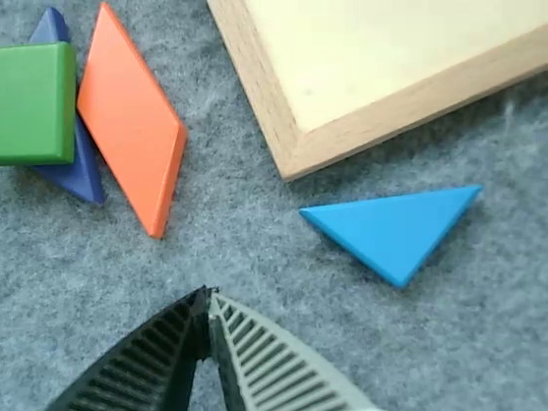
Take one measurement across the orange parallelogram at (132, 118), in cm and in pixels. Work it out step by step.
True size ~ 2.5 cm
Endpoints: (95, 141), (167, 99)
Size in pixels = sqrt((167 - 95)**2 + (141 - 99)**2) = 83 px
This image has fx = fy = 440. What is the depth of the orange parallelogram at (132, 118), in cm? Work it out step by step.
Distance from the camera = focal length * true size / size in pixels = 440 * 2.5 / 83 = 13.3 cm
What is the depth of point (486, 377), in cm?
11.5
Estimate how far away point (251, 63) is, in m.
0.126
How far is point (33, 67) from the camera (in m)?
0.127
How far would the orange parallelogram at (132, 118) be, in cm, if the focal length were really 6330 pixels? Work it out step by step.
Distance from the camera = focal length * true size / size in pixels = 6330 * 2.5 / 83 = 190.7 cm
